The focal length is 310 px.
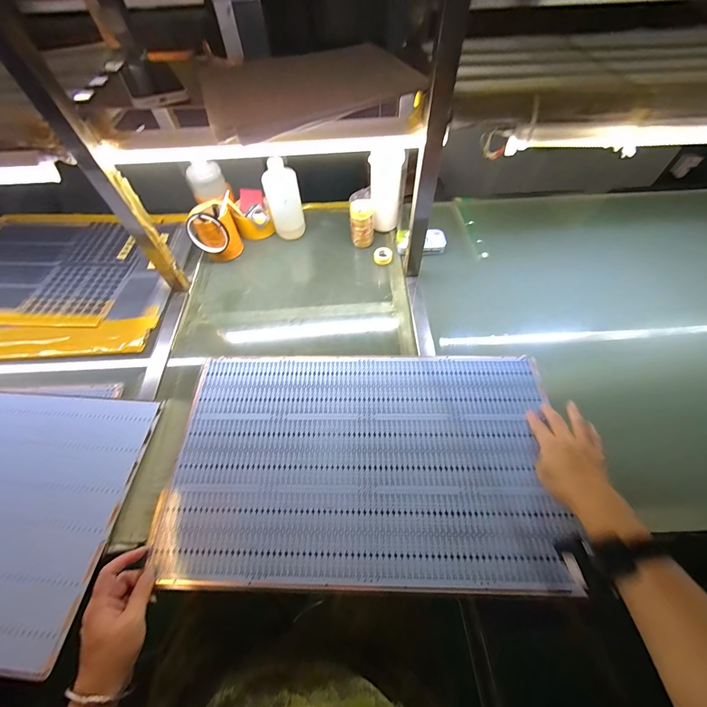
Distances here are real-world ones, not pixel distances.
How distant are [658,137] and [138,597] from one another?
94.2 centimetres

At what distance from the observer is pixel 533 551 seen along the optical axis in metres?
0.409

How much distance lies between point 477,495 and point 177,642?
0.487 metres

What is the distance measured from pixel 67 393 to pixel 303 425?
42.2 cm

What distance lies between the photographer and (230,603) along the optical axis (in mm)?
477

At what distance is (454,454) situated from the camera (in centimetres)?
47.5

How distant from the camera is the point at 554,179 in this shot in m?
1.677

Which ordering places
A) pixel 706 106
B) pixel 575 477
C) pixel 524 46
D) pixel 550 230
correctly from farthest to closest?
1. pixel 550 230
2. pixel 524 46
3. pixel 706 106
4. pixel 575 477

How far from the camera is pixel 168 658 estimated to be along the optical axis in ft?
1.447

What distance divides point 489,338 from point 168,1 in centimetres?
140.0

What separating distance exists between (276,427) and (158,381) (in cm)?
24.0

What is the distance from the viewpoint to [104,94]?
0.495 m

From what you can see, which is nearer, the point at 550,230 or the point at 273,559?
the point at 273,559

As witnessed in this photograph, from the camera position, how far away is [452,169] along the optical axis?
1.448 meters

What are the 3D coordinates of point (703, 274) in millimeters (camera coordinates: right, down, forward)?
(917, -207, 811)

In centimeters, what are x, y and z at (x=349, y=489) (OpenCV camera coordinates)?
(-0.6, 20.0, 45.4)

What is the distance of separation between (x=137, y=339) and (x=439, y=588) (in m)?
0.644

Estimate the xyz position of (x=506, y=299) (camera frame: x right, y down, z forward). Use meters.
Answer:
(0.557, -0.196, 1.125)

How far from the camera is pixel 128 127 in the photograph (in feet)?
1.599

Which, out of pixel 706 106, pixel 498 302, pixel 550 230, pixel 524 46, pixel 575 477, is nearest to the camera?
pixel 575 477

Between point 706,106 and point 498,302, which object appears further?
point 498,302

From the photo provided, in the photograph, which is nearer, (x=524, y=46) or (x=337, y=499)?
(x=337, y=499)

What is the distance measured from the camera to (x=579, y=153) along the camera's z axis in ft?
5.159
